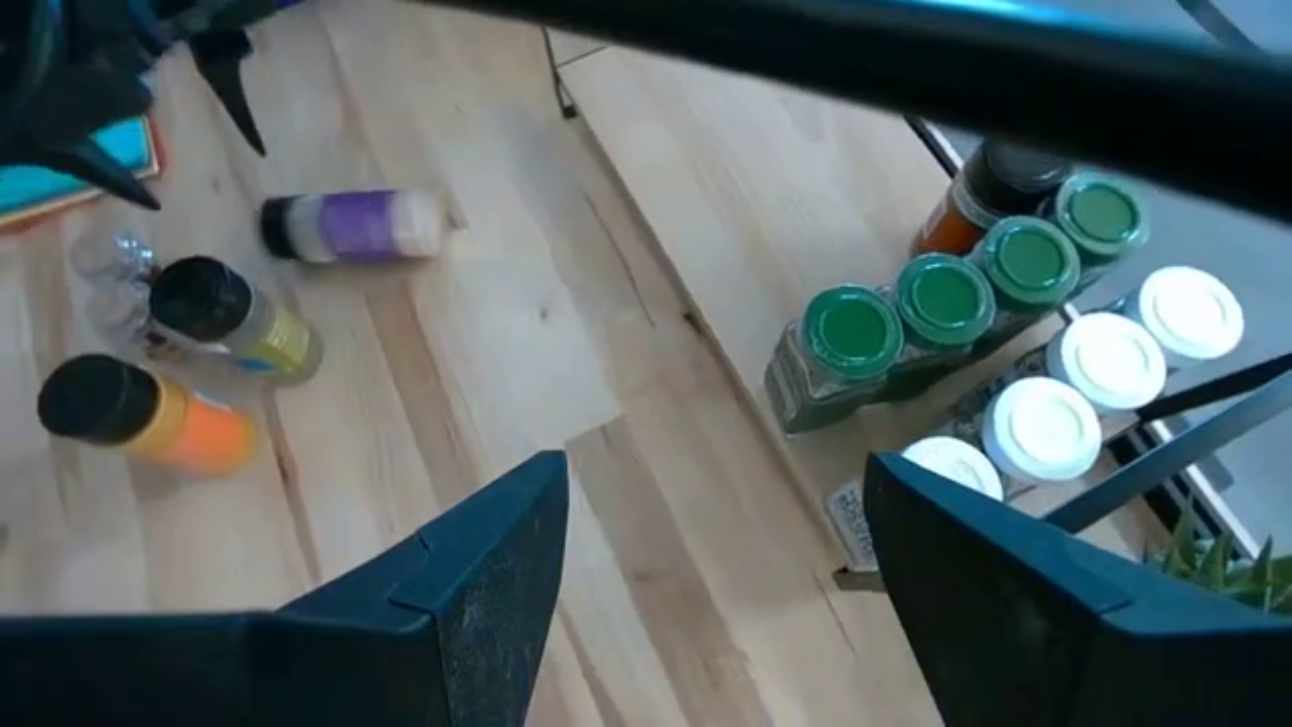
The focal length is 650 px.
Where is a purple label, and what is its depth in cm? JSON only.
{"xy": [356, 225], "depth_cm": 43.9}
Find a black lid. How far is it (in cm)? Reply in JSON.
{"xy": [95, 404], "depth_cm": 32.0}
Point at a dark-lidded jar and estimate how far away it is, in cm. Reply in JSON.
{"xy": [840, 344], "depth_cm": 28.6}
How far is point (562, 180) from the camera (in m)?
0.49
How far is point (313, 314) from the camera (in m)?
0.46
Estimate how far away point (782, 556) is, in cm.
40.4
